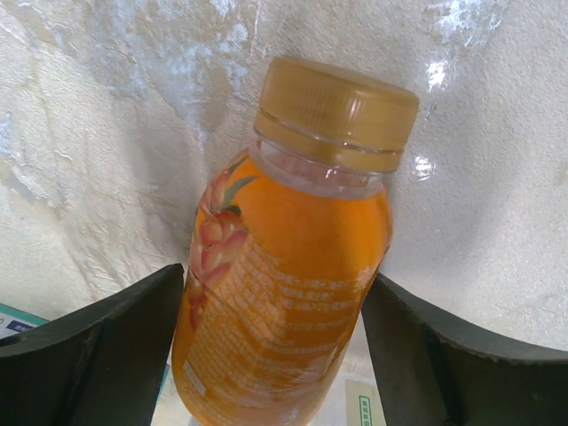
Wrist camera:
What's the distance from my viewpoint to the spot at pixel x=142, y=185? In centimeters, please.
13.5
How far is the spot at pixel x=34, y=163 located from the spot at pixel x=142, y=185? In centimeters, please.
4.3
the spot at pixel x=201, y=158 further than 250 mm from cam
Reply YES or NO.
NO
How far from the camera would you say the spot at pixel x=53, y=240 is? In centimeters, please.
15.5
